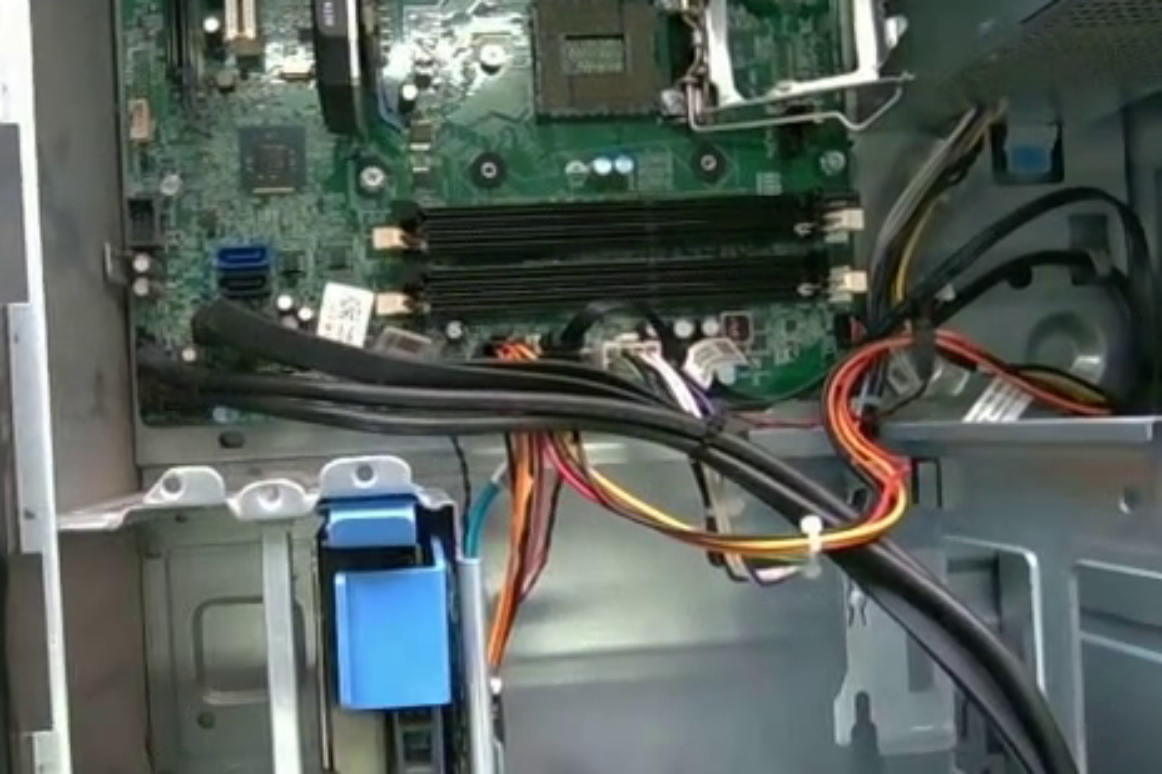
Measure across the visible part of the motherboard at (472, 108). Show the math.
Physical size ≈ 22.8 cm
Edge pixels: (123, 108), (812, 108)
Size in the image = 812 − 123 = 689 px
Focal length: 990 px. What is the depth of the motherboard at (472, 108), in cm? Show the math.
Depth = focal length × physical size ÷ size in the image = 990 × 22.8 ÷ 689 = 32.8 cm
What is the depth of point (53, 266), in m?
0.257
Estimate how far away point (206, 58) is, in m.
0.324
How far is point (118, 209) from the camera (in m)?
0.320
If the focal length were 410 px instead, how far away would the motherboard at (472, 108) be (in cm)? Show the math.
Depth = focal length × physical size ÷ size in the image = 410 × 22.8 ÷ 689 = 13.6 cm
